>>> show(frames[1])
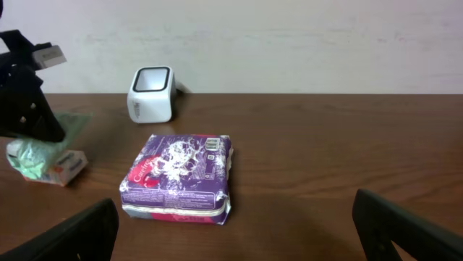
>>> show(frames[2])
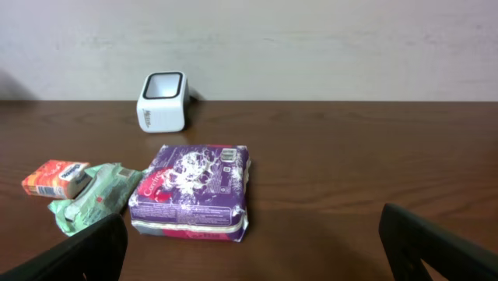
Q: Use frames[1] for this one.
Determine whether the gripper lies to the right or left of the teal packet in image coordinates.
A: right
